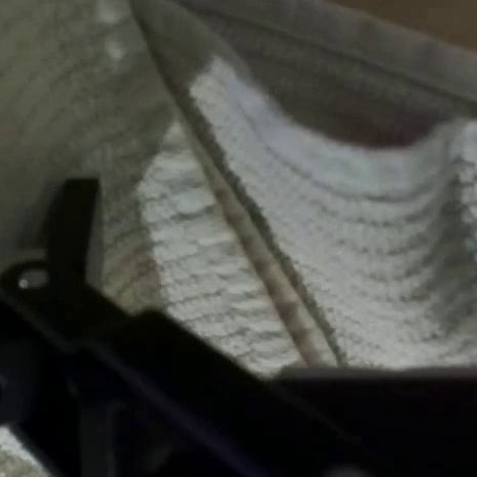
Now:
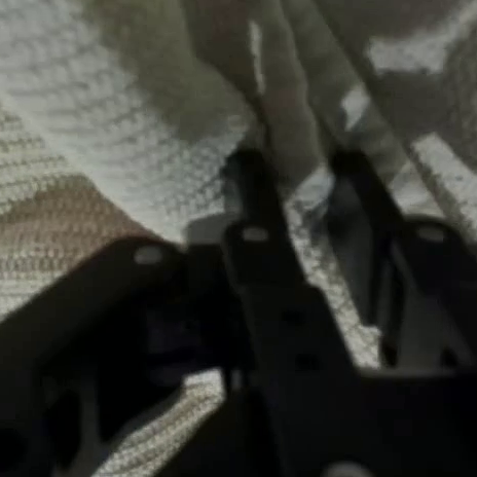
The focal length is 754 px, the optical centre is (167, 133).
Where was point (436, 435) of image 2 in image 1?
on the gripper
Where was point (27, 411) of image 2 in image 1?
on the gripper
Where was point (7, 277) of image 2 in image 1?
out of view
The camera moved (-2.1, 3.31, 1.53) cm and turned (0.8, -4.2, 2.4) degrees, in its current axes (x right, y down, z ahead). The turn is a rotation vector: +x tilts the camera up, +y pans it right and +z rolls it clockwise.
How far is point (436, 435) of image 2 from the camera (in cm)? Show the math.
In image 1: it moves with the camera, so can't triangulate
Estimated depth ≈ 8.7 cm
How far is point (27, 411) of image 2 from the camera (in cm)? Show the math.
In image 1: it moves with the camera, so can't triangulate
Estimated depth ≈ 8.9 cm
